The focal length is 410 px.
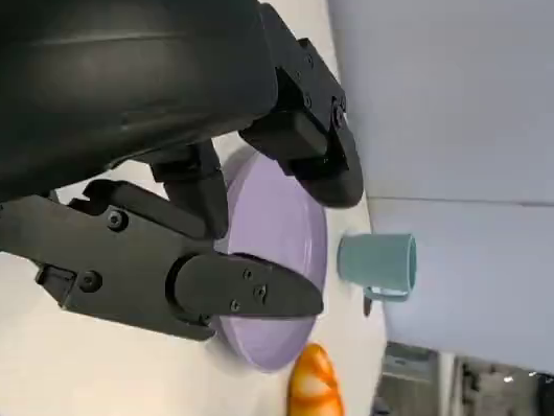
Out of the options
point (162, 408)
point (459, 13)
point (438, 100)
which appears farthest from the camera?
point (438, 100)

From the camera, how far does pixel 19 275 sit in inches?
7.06

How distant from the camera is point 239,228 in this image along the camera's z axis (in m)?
0.34

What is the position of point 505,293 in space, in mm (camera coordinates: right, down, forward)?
(387, 145, 684)

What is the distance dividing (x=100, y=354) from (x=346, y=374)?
488 mm

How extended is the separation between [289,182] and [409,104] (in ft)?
0.87

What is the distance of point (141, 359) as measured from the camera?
0.803 feet

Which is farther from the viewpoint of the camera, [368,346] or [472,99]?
[368,346]

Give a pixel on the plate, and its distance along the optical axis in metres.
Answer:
(276, 218), 0.397 metres

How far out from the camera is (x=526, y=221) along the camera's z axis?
0.59 metres

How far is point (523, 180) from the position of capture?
0.56 metres

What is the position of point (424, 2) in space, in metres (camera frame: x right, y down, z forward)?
(0.178, -0.249, 0.494)

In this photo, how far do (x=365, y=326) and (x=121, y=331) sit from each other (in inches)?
22.49

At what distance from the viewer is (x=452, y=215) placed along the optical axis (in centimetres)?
64.8

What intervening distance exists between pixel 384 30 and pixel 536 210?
0.33 meters

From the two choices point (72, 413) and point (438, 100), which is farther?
point (438, 100)

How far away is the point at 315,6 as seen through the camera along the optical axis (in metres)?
0.50

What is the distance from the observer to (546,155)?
527 millimetres
